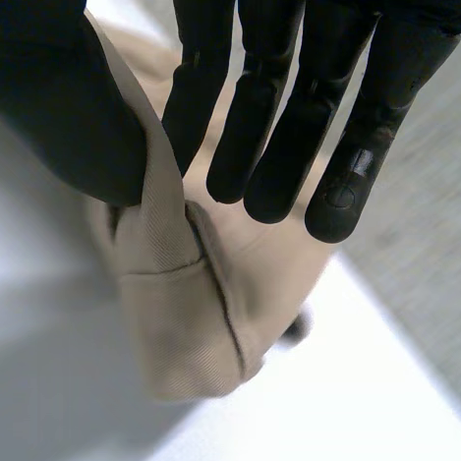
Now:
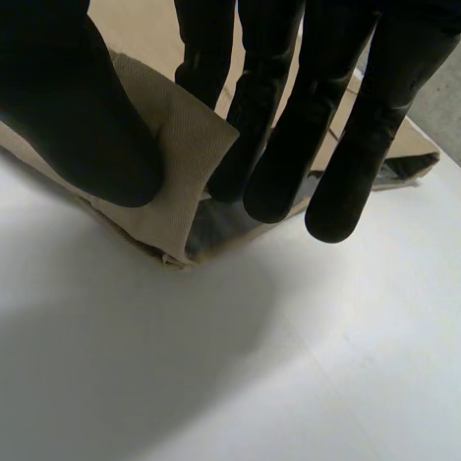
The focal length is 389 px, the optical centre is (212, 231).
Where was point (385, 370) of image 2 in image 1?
out of view
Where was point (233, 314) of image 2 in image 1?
out of view
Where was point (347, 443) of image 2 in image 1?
out of view
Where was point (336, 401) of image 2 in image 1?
out of view
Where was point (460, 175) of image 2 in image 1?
[352, 282]
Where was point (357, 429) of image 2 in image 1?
out of view
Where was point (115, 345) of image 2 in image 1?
out of view
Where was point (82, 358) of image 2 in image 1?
out of view
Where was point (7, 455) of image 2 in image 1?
out of view
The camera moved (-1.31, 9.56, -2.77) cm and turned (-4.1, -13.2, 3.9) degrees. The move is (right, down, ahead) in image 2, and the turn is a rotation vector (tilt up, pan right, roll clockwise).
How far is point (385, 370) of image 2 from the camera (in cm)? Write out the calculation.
Same point in image 1: out of view, so can't triangulate
Depth ≈ 17.4 cm
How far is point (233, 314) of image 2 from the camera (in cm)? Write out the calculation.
Same point in image 1: out of view, so can't triangulate
Depth ≈ 14.8 cm
